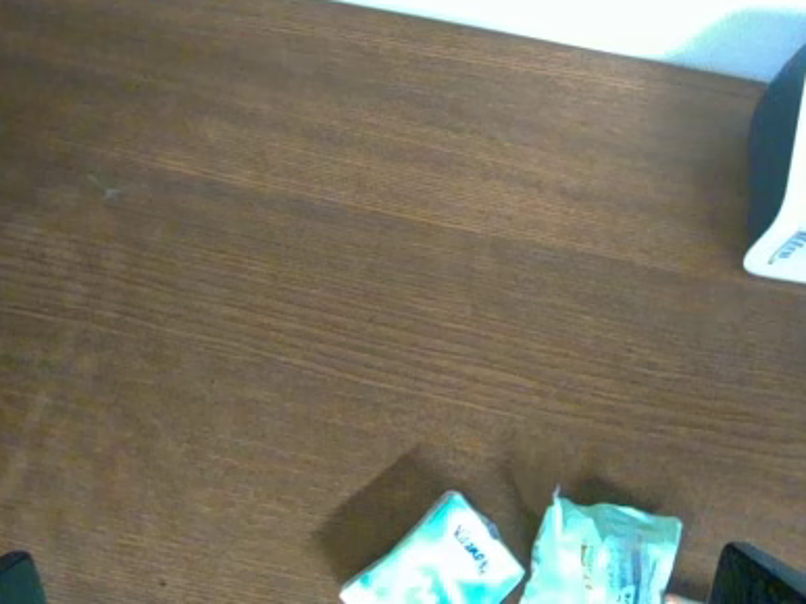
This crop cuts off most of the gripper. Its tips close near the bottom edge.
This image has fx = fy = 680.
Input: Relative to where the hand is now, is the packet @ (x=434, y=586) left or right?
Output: right
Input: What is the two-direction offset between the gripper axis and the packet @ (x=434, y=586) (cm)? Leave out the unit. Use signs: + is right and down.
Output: (2.5, 16.8)
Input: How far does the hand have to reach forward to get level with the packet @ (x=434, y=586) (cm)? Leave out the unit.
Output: 16.4
